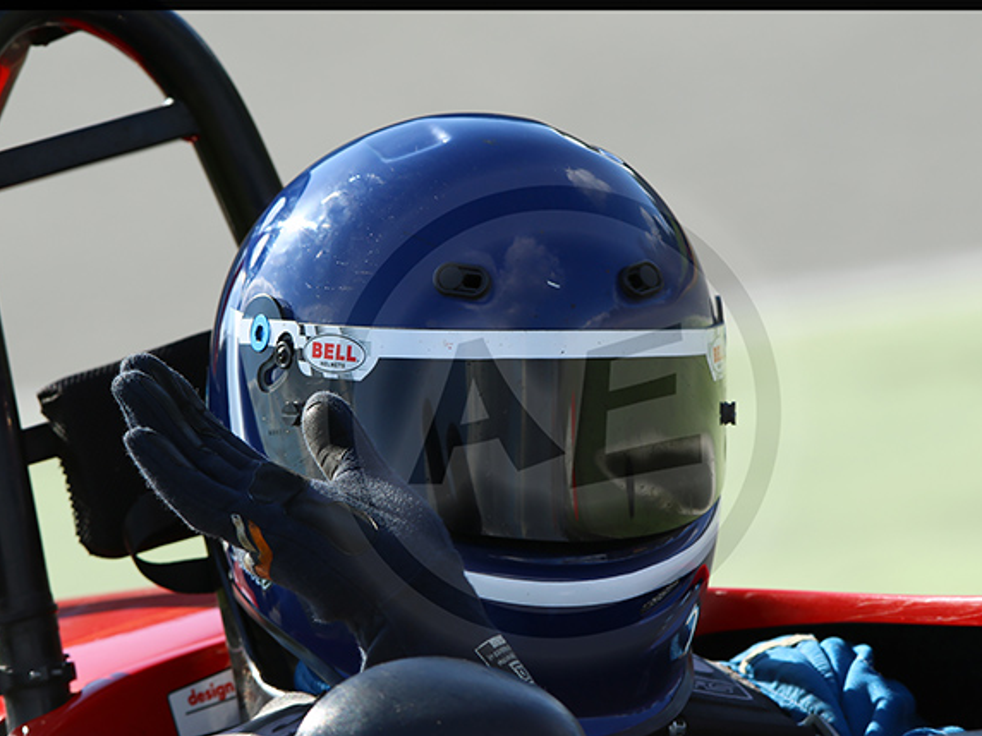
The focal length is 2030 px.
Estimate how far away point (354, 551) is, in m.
0.92
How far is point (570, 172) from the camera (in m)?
1.04
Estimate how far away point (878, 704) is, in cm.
114.4
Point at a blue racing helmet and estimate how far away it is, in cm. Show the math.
Location: (497, 388)
Edge pixels: (352, 146), (682, 702)
Size in the image = sqrt((682 - 352)^2 + (702 - 146)^2) = 647 px
Actual size ≈ 32.2 cm
Distance = focal length * actual size / size in the image = 2030 * 32.2 / 647 = 101.0 cm
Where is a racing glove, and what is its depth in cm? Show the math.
Location: (315, 522)
Edge pixels: (115, 385), (527, 673)
Size in the image = sqrt((527 - 115)^2 + (673 - 385)^2) = 503 px
Actual size ≈ 23.1 cm
Distance = focal length * actual size / size in the image = 2030 * 23.1 / 503 = 93.2 cm
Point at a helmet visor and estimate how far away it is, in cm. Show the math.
Location: (507, 419)
Edge pixels: (242, 378), (720, 450)
Size in the image = sqrt((720 - 242)^2 + (450 - 378)^2) = 483 px
Actual size ≈ 23.5 cm
Distance = focal length * actual size / size in the image = 2030 * 23.5 / 483 = 98.8 cm
